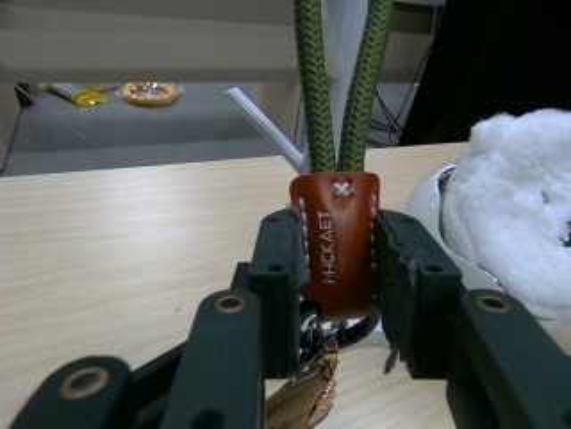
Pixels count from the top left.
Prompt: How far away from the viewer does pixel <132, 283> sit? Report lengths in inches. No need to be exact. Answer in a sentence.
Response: Looking through the camera, pixel <132, 283> is about 12 in away.

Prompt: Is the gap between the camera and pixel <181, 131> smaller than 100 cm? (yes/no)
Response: No.

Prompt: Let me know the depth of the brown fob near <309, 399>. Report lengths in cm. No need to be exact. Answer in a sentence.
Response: The depth of the brown fob near <309, 399> is 9 cm.

